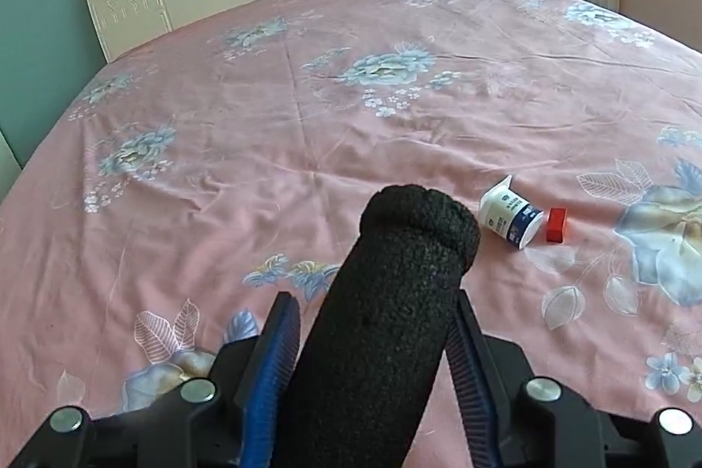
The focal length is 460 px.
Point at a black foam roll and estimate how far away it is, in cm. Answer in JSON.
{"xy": [371, 368], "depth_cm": 8.9}
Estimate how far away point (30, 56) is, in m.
1.79
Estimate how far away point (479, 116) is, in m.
0.74
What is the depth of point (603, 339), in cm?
38.2
